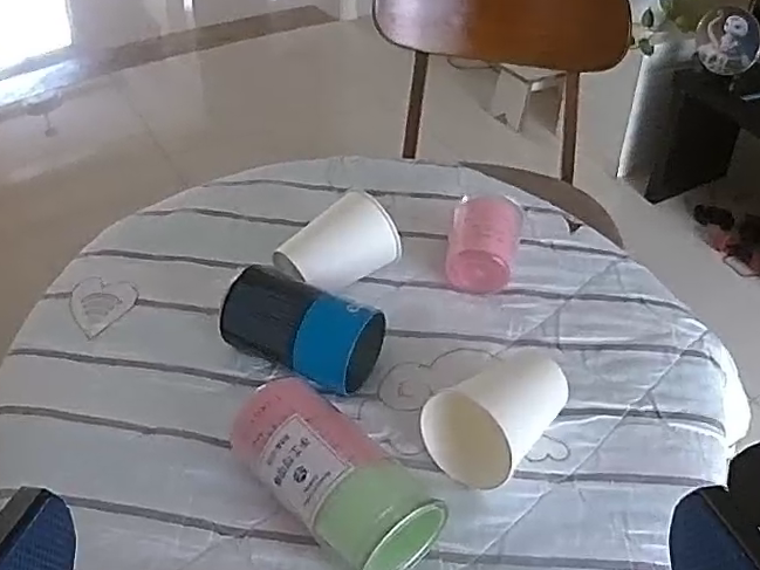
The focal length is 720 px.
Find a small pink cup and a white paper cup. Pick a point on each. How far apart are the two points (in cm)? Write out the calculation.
Small pink cup: at (484, 240), depth: about 57.8 cm
White paper cup: at (484, 425), depth: about 43.0 cm
Difference in the image plane: about 12.4 cm
Depth difference = 57.8 - 43.0 = 14.8 cm
Distance = sqrt(difference in the image plane^2 + depth difference^2) = sqrt(12.4^2 + 14.8^2) = 19.3 cm
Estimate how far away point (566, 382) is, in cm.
47.9
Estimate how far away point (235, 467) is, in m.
0.465
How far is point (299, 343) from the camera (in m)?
0.498
